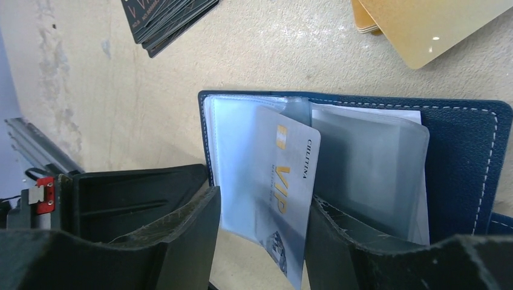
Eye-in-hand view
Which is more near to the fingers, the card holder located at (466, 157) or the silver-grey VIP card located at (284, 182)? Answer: The silver-grey VIP card
